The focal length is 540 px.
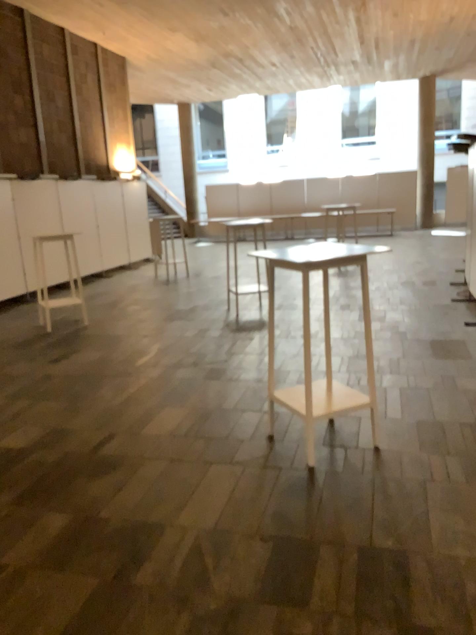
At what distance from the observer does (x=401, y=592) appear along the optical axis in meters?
2.03

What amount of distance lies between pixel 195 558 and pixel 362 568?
695 millimetres

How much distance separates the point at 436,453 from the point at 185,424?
161 centimetres

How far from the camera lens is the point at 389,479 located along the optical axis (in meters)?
2.86

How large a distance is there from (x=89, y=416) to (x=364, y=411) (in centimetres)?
199

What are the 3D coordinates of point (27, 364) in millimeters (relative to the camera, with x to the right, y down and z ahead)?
(-1915, 494, 4891)

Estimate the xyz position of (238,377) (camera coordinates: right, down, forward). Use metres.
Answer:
(0.01, 0.55, 4.43)

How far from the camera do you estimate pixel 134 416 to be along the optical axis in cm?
386

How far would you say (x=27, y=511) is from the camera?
2742 mm

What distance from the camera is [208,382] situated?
14.4 ft

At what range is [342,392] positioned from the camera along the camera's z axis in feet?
11.3

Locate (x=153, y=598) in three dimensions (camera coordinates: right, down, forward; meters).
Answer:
(-0.32, 1.11, 2.06)

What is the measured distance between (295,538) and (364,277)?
1417 mm

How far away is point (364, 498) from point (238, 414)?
1271 mm

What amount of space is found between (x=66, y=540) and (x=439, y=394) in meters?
2.82

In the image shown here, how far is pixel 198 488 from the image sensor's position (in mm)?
2840

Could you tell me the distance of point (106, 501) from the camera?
278 cm

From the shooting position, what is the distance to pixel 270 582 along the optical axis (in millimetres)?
2096
